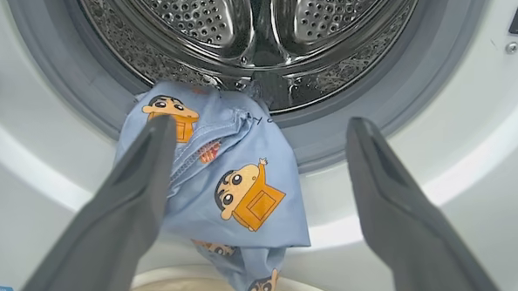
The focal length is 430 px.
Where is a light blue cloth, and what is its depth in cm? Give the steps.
Position in the image: (236, 206)
Endpoints: (173, 233), (270, 117)
Apparent span = √((270 - 173)² + (233 - 117)²) = 151 px
Real span ≈ 12.3 cm
Distance from the camera = focal length · real span / apparent span = 430 · 12.3 / 151 = 35.0 cm
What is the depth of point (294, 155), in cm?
36.3
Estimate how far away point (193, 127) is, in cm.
35.2
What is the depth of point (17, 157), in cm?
35.5
